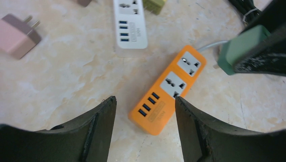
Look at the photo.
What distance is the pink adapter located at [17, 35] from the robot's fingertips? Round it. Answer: 0.19 m, roughly.
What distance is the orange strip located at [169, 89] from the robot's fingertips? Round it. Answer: 0.08 m, roughly.
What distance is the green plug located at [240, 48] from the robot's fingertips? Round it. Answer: 0.11 m, roughly.
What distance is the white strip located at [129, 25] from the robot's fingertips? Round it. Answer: 0.14 m, roughly.
